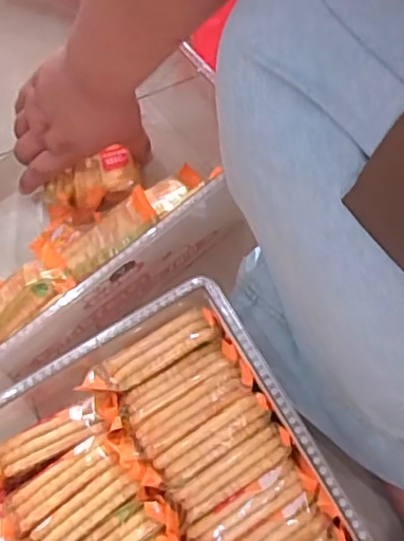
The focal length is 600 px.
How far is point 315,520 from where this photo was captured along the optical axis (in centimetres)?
37.6

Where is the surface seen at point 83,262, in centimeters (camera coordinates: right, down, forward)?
(-9.7, -0.8, 51.2)

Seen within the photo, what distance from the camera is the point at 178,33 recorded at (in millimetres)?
390

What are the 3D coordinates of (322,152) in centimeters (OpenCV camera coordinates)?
(6.4, -6.3, 30.9)

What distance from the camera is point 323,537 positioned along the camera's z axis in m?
0.38

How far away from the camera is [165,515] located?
38.4 cm

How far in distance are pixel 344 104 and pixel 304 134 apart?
0.087 ft

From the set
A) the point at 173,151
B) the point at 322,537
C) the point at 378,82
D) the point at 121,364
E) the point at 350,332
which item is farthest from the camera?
the point at 173,151

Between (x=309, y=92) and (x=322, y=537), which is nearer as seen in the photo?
(x=309, y=92)

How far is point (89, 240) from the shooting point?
513mm

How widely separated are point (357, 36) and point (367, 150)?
2.26 inches

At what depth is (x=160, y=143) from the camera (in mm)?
586

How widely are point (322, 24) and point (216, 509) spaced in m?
0.29

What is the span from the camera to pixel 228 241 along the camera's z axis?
0.54 m

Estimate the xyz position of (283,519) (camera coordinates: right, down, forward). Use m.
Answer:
(0.052, 0.154, 0.379)

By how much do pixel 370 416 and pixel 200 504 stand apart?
12.1 cm

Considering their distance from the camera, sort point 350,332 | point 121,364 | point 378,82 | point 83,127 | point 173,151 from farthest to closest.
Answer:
point 173,151
point 83,127
point 121,364
point 350,332
point 378,82

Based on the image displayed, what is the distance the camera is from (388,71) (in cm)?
28.8

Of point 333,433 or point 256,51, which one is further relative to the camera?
point 333,433

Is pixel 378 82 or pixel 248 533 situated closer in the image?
pixel 378 82

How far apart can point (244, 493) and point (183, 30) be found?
11.86 inches

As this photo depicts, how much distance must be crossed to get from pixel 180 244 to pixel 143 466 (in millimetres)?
180

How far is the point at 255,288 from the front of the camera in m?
0.45
